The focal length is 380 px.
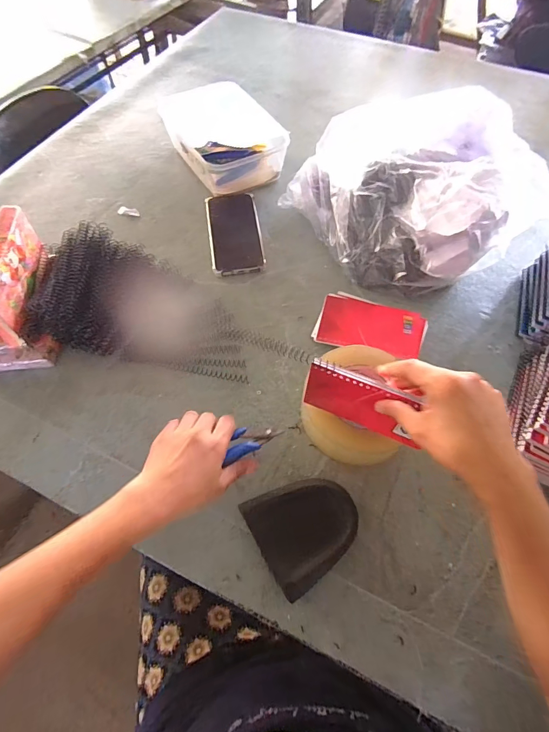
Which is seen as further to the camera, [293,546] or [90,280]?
[90,280]

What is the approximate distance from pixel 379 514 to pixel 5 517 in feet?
4.655

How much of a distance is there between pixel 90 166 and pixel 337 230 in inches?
19.58

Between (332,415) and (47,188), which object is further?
(47,188)

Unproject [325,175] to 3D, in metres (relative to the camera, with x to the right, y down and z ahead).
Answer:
(0.081, -0.302, 0.604)

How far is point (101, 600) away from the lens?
1.211m

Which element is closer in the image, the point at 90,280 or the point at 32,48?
the point at 90,280

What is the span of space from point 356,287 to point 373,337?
0.103 meters

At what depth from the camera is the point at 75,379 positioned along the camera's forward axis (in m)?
0.493

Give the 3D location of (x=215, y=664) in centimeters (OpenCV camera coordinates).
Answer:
(-7.0, 35.3, 44.7)

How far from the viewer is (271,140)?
658 mm

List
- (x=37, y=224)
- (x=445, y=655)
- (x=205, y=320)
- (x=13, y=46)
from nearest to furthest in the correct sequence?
(x=445, y=655) → (x=205, y=320) → (x=37, y=224) → (x=13, y=46)

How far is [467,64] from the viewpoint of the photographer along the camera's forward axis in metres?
0.939

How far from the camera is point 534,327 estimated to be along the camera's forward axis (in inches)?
19.76

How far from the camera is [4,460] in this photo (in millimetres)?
441

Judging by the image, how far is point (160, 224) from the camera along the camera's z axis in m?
0.642

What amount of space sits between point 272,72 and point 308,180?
501mm

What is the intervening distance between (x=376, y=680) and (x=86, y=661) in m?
1.187

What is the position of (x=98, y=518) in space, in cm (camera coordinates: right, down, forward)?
(-14.2, 12.3, 30.4)

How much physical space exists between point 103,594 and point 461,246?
139.7 centimetres

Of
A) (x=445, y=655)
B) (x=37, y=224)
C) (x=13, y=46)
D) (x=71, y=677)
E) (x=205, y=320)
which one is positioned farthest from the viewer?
(x=13, y=46)

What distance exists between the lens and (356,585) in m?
0.383

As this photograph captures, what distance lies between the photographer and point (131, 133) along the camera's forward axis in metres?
0.813
